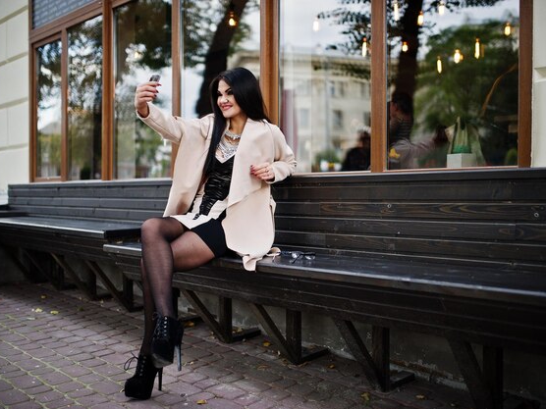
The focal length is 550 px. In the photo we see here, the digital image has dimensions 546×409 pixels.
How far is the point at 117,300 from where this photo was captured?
541 centimetres

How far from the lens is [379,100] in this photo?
3.84 metres

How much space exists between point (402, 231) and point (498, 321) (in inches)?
43.9

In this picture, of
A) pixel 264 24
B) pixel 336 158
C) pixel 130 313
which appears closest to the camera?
pixel 264 24

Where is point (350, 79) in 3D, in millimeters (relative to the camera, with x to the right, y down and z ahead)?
(1614, -2613, 11556)

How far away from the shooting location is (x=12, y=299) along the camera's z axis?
6.18m

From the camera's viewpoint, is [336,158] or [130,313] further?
[336,158]

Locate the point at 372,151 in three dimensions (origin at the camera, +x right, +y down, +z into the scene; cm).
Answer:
(70, -37, 385)

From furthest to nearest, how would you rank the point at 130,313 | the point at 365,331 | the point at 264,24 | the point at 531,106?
1. the point at 130,313
2. the point at 264,24
3. the point at 365,331
4. the point at 531,106

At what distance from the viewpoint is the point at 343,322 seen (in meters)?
3.32

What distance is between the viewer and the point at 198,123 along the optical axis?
3899 mm

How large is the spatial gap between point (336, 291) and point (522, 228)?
1.05 meters

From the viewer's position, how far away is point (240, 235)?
3.56 meters

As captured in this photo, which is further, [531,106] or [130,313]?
[130,313]

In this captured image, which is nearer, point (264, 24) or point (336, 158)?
point (264, 24)

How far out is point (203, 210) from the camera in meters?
3.77

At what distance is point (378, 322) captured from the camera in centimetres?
296

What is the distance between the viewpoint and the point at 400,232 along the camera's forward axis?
3.47 metres

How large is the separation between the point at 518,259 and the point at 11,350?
368 centimetres

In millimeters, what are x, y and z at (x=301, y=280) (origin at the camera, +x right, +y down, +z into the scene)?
(169, 443, 3225)

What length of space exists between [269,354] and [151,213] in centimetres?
210

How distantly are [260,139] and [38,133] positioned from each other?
5100 millimetres

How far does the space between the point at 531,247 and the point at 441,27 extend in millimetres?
7992
